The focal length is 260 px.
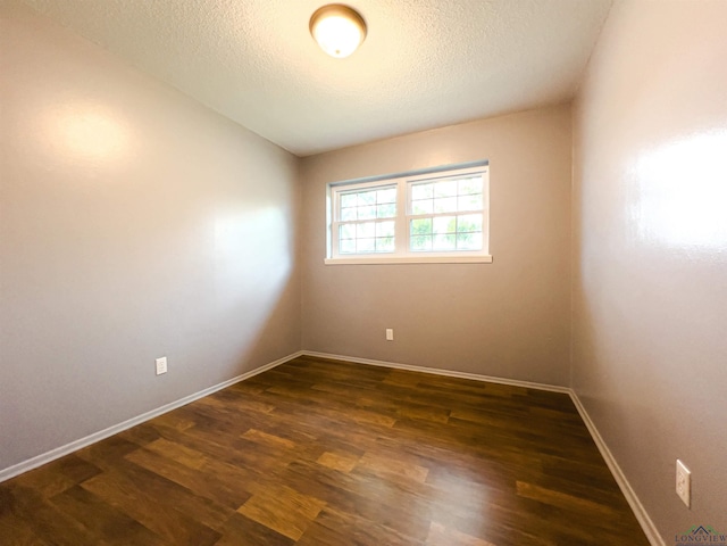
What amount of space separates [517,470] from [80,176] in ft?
9.78

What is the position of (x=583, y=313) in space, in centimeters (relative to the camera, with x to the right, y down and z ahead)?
(162, 30, 195)

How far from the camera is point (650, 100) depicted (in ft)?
3.41

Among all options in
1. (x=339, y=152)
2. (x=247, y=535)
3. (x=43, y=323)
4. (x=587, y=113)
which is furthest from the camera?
(x=339, y=152)

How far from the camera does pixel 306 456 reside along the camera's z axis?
150 cm

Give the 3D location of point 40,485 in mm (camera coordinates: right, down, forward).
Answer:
(-1587, 1040, 1301)

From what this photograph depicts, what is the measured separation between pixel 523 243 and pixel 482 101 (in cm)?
127

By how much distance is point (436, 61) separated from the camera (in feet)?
5.91

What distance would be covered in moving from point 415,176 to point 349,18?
1.65 metres

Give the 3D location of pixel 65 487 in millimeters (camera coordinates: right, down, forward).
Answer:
(-1449, 1040, 1287)

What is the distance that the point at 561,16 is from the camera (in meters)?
1.47

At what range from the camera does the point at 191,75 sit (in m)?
1.94

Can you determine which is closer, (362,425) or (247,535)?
(247,535)

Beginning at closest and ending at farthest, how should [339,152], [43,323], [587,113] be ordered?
[43,323]
[587,113]
[339,152]

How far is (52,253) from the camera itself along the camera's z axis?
150 centimetres

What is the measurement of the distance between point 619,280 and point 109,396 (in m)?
3.05

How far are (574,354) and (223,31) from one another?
11.1 feet

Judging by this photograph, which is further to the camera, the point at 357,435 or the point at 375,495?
the point at 357,435

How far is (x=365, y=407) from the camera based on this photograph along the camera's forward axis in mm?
2061

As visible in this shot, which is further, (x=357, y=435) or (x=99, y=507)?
(x=357, y=435)

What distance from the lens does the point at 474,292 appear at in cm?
259

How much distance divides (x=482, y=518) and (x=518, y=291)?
1.83 m

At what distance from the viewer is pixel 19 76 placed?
138 cm
